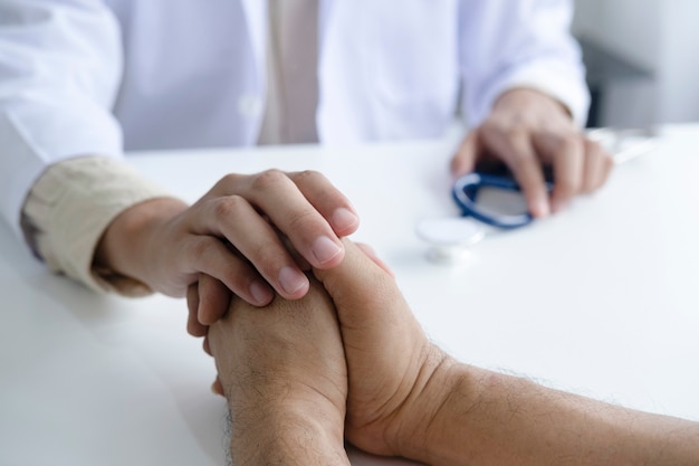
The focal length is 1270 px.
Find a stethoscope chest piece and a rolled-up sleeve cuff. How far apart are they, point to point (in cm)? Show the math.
Stethoscope chest piece: at (449, 238), depth ≈ 91.5 cm
Rolled-up sleeve cuff: at (84, 217), depth ≈ 90.3 cm
Offset across the image ≈ 26.1 cm
Depth offset = 91.5 − 90.3 = 1.2 cm
Total distance = √(offset across the image² + depth offset²) = √(26.1² + 1.2²) = 26.1 cm
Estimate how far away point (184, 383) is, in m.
0.791
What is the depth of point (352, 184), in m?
1.046
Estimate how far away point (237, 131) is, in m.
1.281
